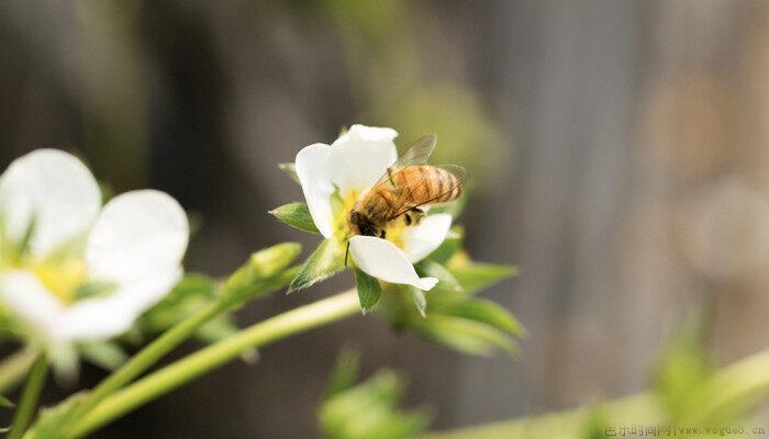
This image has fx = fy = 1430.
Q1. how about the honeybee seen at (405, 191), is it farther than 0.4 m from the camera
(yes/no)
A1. No.

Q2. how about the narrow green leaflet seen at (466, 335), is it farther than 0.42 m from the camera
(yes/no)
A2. No.

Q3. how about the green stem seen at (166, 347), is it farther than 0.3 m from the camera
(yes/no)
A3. No.

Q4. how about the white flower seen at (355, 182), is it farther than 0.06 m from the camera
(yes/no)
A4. Yes.

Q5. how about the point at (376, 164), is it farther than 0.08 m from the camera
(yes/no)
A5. Yes.

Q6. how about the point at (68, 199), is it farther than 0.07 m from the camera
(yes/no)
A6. Yes.

